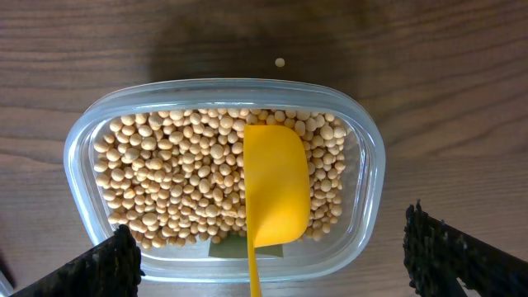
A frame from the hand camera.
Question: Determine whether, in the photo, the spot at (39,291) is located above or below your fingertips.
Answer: below

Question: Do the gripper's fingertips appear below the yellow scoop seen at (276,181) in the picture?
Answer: yes

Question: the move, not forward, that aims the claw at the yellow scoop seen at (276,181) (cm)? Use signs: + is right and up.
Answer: [0.7, 0.0]

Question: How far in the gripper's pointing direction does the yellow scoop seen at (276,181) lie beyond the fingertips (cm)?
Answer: 4.2

